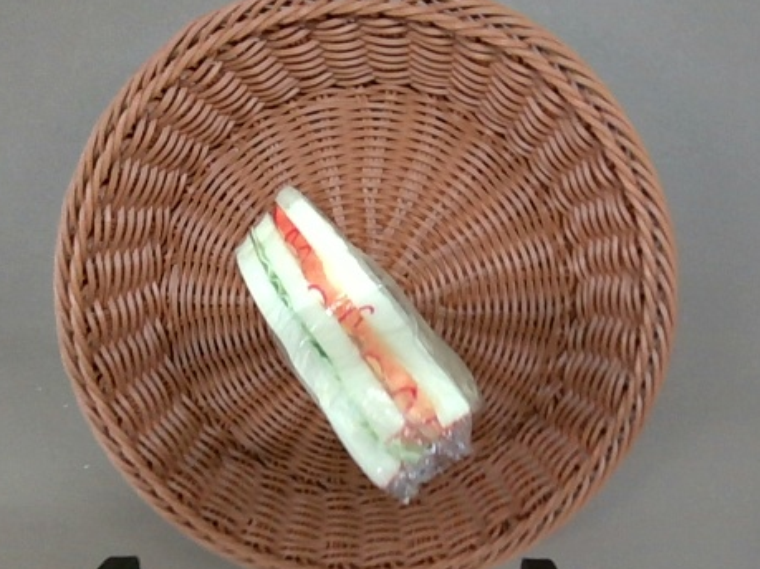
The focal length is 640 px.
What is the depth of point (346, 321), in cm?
26.2
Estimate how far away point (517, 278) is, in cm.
33.6
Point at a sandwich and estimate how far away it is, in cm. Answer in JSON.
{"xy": [355, 341], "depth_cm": 25.7}
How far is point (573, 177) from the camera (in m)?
0.308
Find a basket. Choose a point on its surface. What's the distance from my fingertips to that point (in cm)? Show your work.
Where the fingertips would meet: at (336, 568), depth ~ 16.3 cm
Basket: at (512, 239), depth ~ 33.1 cm
Forward = object depth - fingertip depth = 33.1 - 16.3 = 16.8 cm
Right of the fingertips ~ 7.9 cm
Down from the fingertips ~ -11.6 cm
Straight-line distance = sqrt(forward**2 + right**2 + down**2) = sqrt(16.8**2 + 7.9**2 + (-11.6)**2) = 21.9 cm
